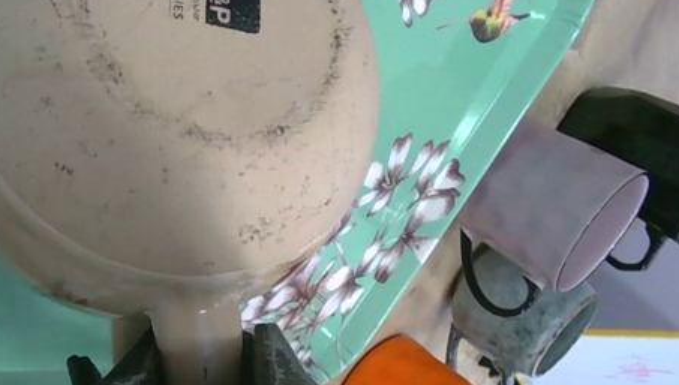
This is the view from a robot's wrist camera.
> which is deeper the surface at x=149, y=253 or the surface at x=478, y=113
The surface at x=478, y=113.
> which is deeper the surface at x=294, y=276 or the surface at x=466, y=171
The surface at x=466, y=171.
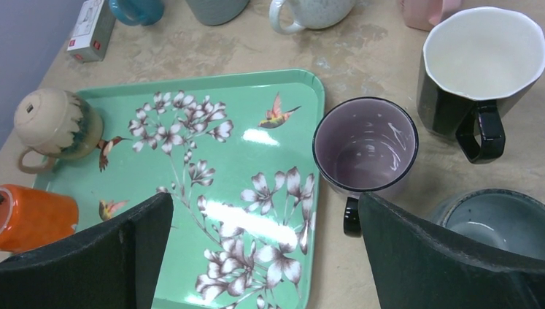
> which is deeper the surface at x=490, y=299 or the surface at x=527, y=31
The surface at x=527, y=31.
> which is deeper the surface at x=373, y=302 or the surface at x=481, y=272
The surface at x=373, y=302.
